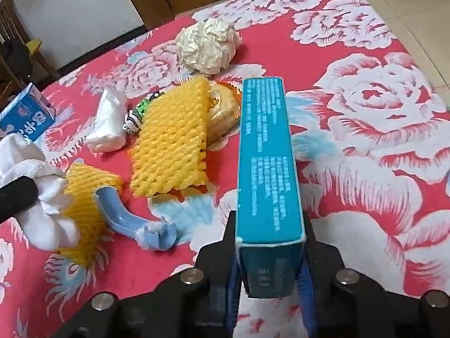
Operator: Can you estimate how wide the teal box actually is, in cm? Answer in JSON.
Robot: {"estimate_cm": 1.9}
Operator: Which of the counter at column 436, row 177 and the teal box is the camera farther from? Answer in JSON.
Robot: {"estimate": "counter"}
